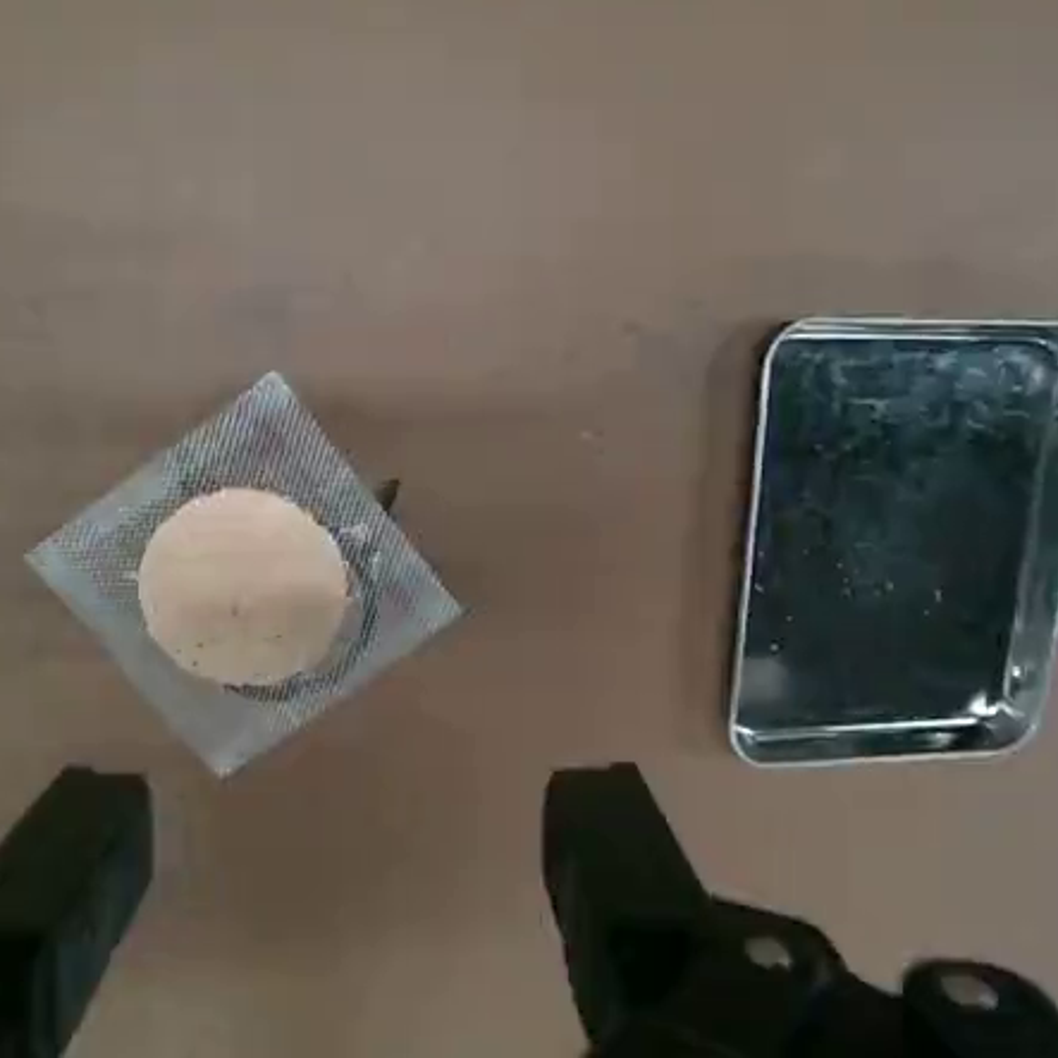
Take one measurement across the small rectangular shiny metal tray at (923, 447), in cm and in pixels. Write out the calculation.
True span: about 26.3 cm
Edge pixels: (895, 754), (937, 322)
Apparent span = sqrt((937 - 895)^2 + (754 - 322)^2) = 434 px
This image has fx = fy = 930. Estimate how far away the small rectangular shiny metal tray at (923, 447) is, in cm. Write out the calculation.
Distance from the camera = focal length * true span / apparent span = 930 * 26.3 / 434 = 56.4 cm
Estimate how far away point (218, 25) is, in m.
0.440
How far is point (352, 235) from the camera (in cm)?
46.9
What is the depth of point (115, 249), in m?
0.456
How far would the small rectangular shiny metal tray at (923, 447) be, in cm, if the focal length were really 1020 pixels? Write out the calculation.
Distance from the camera = focal length * true span / apparent span = 1020 * 26.3 / 434 = 61.8 cm
